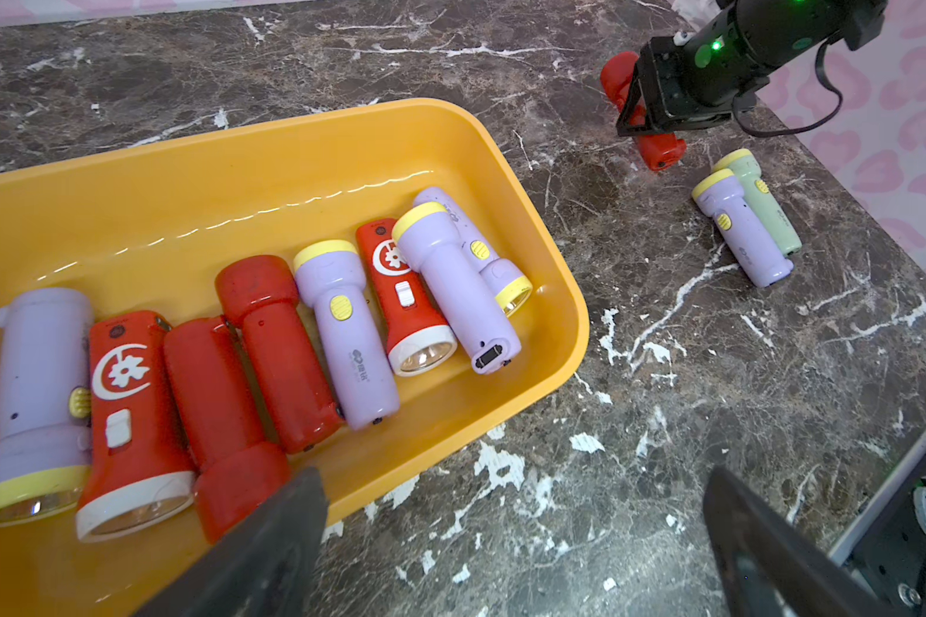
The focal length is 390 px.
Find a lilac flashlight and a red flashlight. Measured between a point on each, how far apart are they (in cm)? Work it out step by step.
Lilac flashlight: pixel (426, 235), depth ≈ 28.1 cm
Red flashlight: pixel (258, 293), depth ≈ 25.4 cm
Gap in the image plane ≈ 10.9 cm
Depth gap = 28.1 − 25.4 = 2.7 cm
Total distance = √(gap in the image plane² + depth gap²) = √(10.9² + 2.7²) = 11.2 cm
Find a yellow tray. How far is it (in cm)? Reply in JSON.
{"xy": [125, 226], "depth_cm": 27.7}
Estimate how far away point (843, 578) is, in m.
0.062
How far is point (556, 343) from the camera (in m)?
0.286
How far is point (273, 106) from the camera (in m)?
0.383
